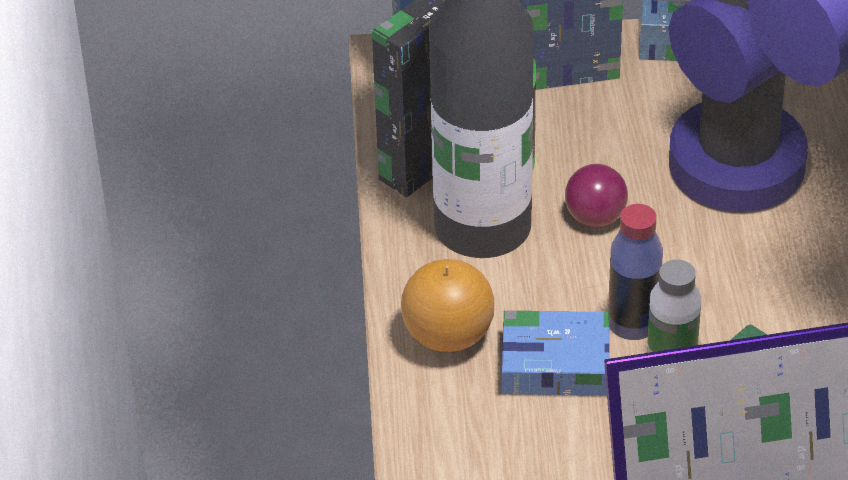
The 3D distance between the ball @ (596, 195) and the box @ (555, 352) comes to 0.6 feet.
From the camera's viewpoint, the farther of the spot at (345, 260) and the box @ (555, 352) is the spot at (345, 260).
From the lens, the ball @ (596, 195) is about 7.6 feet away.
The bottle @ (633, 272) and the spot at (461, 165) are 0.6 feet apart.
